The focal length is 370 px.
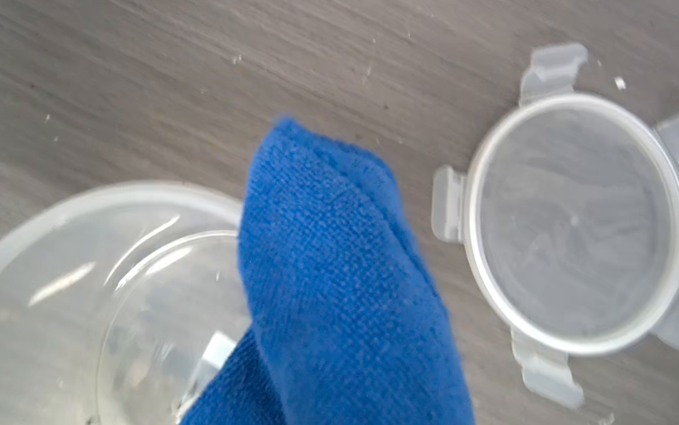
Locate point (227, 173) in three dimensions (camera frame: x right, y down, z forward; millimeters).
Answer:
(-67, -22, 227)

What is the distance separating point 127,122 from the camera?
0.23m

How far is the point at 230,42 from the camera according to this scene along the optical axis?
0.760 ft

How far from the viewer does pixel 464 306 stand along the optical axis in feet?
0.76

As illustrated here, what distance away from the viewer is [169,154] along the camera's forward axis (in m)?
0.23

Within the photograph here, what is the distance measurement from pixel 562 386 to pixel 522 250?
0.264 ft

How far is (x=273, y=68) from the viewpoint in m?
0.23

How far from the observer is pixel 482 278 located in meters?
0.23

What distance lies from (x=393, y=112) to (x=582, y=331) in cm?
17.6

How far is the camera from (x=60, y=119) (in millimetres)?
223

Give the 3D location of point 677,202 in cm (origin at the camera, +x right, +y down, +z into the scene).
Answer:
(22.5, -0.6, 24.0)

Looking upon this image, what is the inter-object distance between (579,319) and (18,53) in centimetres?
37.2

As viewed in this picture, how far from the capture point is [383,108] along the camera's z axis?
235 mm

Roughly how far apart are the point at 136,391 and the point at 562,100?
0.30 meters

